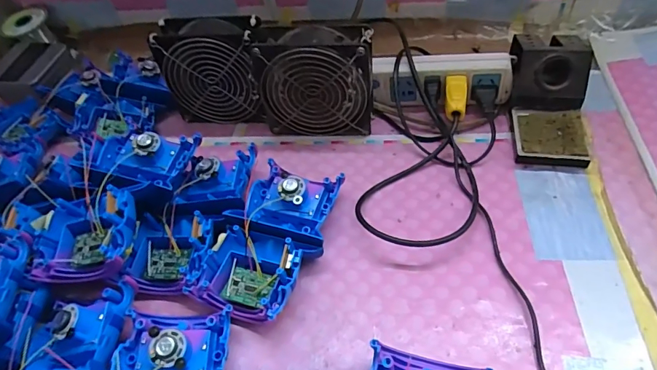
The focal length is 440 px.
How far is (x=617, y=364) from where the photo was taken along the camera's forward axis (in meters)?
0.314

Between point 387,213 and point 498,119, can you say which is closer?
point 387,213

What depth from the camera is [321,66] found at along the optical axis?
0.443 meters

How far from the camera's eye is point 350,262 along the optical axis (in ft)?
1.295

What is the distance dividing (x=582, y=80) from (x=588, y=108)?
67mm

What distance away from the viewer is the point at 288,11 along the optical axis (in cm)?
63.6

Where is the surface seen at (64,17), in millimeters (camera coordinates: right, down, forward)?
(-420, -267, 697)

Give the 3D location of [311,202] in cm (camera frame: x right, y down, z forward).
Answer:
(-1.6, 1.6, 41.4)

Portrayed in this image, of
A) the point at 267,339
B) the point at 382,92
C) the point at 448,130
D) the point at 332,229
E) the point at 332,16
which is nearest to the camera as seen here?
the point at 267,339

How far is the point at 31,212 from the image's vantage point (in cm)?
40.8

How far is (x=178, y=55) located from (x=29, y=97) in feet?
0.767

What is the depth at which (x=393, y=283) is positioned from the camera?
1.236 feet

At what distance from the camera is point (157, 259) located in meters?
0.395

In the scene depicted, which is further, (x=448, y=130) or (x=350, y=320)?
(x=448, y=130)

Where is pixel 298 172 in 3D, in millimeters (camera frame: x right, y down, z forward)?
(-33, -14, 477)

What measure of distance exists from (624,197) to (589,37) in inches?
10.70

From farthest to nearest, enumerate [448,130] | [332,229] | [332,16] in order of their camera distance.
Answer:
[332,16] → [448,130] → [332,229]

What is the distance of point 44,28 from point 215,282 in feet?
1.812

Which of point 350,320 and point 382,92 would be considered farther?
point 382,92

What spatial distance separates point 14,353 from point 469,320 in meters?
0.340

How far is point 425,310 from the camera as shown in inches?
14.09

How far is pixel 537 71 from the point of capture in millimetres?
457

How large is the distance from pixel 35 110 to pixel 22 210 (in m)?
0.212
